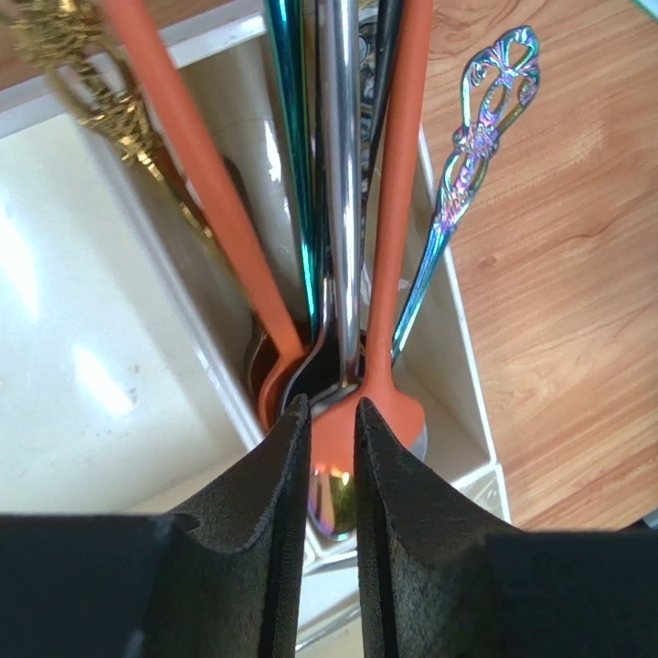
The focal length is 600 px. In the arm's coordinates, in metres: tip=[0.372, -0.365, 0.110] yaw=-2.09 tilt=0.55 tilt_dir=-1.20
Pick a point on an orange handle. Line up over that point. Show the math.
Orange handle: pixel (406, 94)
Where the gripper would land: (293, 353)
Offset right in the picture ~ 0.018 m
Offset up in the picture ~ 0.074 m
Picture right, in the arm's axes = (cos(yaw), sin(yaw)) = (cos(-2.09), sin(-2.09)) = (-0.496, -0.868)
Picture up, in the arm's axes = (-sin(yaw), cos(yaw)) = (0.868, -0.496)
Move = offset right * picture right + offset up * picture up = 0.018 * (-0.496, -0.868) + 0.074 * (0.868, -0.496) = (0.055, -0.052) m
Target = tip + move = (0.372, -0.365) + (0.055, -0.052) = (0.427, -0.417) m
Length of the move = sqrt(0.055**2 + (-0.052)**2) = 0.076 m
Already lined up (within 0.02 m)? 0.076 >= 0.02, so no
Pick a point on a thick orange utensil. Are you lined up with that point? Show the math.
Thick orange utensil: pixel (163, 83)
Where the gripper would land: (293, 353)
Offset right in the picture ~ -0.032 m
Offset up in the picture ~ 0.076 m
Picture right, in the arm's axes = (cos(yaw), sin(yaw)) = (cos(-2.09), sin(-2.09)) = (-0.496, -0.868)
Picture up, in the arm's axes = (-sin(yaw), cos(yaw)) = (0.868, -0.496)
Move = offset right * picture right + offset up * picture up = -0.032 * (-0.496, -0.868) + 0.076 * (0.868, -0.496) = (0.082, -0.010) m
Target = tip + move = (0.372, -0.365) + (0.082, -0.010) = (0.454, -0.375) m
Length of the move = sqrt(0.082**2 + (-0.010)**2) = 0.083 m
Lined up (within 0.02 m)? 0.083 >= 0.02, so no
